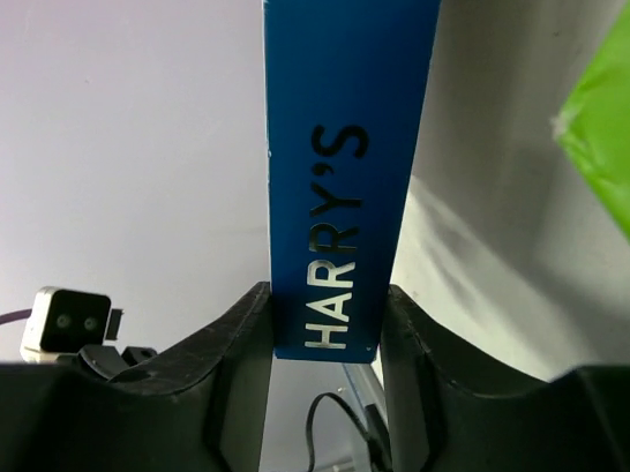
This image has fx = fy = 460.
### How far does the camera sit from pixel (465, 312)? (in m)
Roughly 0.195 meters from the viewpoint.

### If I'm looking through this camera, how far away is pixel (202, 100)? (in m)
The camera is 0.510 meters from pixel (202, 100).

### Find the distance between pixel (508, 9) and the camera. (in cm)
About 12.5 centimeters.

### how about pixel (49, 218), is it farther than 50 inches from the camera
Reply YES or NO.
NO.

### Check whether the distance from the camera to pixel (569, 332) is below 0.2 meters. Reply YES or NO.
YES.

